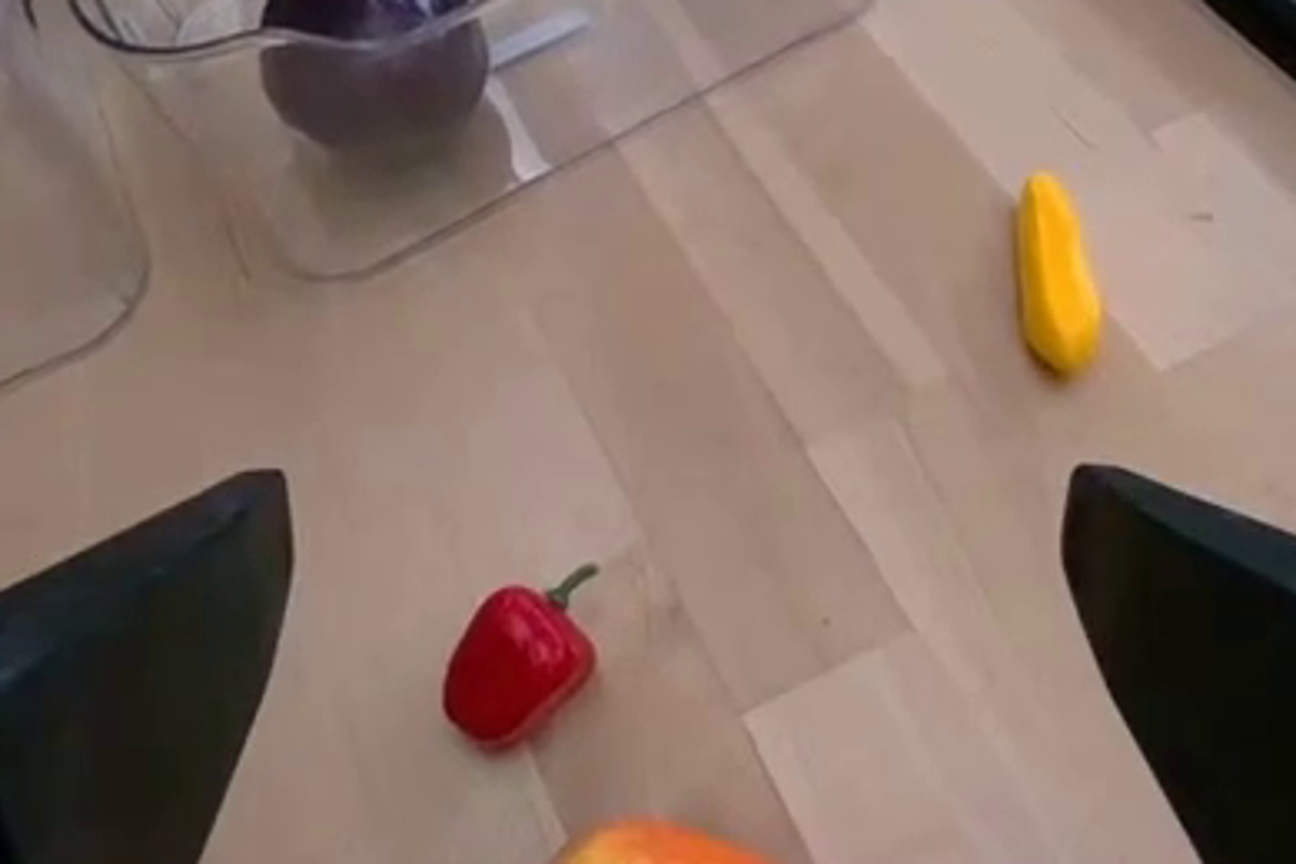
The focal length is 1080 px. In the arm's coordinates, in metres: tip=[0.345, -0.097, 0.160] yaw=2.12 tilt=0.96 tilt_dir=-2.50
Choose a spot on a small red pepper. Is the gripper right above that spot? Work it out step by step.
Small red pepper: at (520, 662)
Where the gripper would land: (706, 823)
Offset right in the image ~ -0.040 m
Offset up in the image ~ 0.031 m
Image right, in the arm's axes = (cos(yaw), sin(yaw)) = (cos(2.12), sin(2.12)) = (-0.522, 0.853)
Image up, in the arm's axes = (-sin(yaw), cos(yaw)) = (-0.853, -0.522)
Move = offset right * image right + offset up * image up = -0.040 * (-0.522, 0.853) + 0.031 * (-0.853, -0.522) = (-0.006, -0.050) m
Target = tip + move = (0.345, -0.097) + (-0.006, -0.050) = (0.339, -0.147) m
Distance to move = sqrt((-0.006)**2 + (-0.050)**2) = 0.050 m
Lined up (within 0.02 m)? 0.050 >= 0.02, so no
